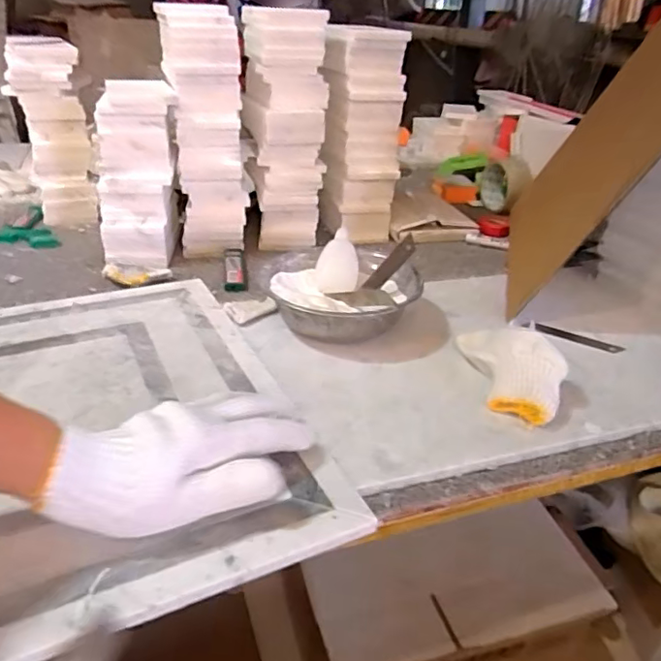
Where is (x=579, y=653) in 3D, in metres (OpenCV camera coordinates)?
(0.418, 0.543, 0.962)

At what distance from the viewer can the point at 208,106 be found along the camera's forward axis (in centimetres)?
68.8

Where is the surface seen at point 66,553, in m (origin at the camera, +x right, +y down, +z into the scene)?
(-0.151, 0.128, 0.328)

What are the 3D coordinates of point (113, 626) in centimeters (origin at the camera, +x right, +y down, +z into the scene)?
(-11.1, 15.2, 29.4)

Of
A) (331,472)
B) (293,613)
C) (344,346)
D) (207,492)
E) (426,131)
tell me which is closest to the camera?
(207,492)

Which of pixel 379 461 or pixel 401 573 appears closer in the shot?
pixel 379 461

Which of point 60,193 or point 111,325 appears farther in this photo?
point 60,193

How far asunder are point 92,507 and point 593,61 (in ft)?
7.48

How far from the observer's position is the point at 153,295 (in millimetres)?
629

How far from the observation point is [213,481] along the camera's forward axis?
0.34m

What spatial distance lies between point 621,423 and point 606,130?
49.7 cm

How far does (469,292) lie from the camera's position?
0.71 metres

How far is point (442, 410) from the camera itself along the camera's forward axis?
0.48 meters

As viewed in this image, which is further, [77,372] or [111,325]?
[111,325]

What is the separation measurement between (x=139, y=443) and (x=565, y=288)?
600mm

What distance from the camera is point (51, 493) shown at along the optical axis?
0.994 feet

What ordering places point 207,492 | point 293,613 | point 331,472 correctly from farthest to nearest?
point 293,613
point 331,472
point 207,492

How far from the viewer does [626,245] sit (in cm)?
67.5

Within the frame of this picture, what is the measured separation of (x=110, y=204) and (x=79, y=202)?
20.6cm

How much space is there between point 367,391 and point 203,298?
9.33 inches

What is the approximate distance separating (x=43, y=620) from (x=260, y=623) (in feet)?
2.21

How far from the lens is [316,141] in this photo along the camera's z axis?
739 mm

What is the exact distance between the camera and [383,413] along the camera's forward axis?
1.538 feet
